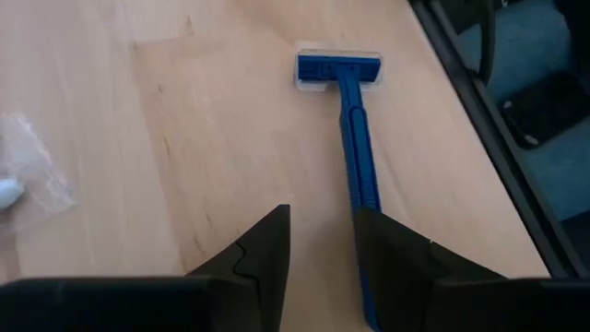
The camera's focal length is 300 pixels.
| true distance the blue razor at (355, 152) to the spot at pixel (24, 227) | 11.7 centimetres |
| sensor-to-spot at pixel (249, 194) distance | 11.6 centimetres |
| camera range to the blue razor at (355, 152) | 12.0 centimetres |
